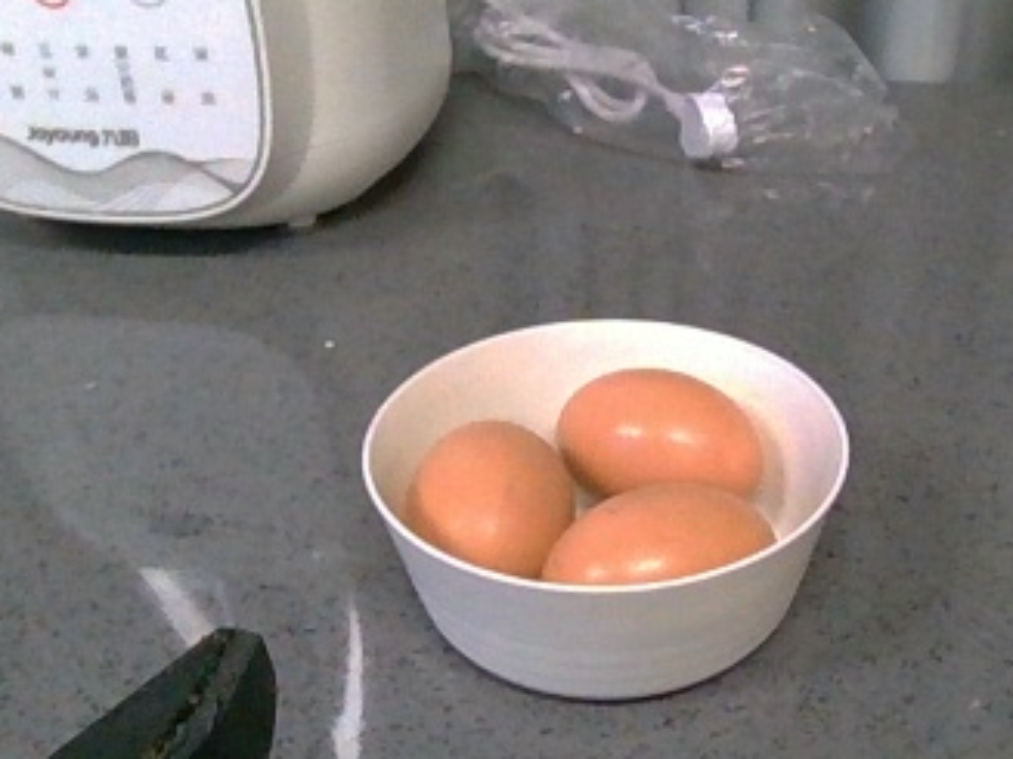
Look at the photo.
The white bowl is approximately 10.9cm in width.
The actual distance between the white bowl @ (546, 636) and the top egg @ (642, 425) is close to 7.5cm.
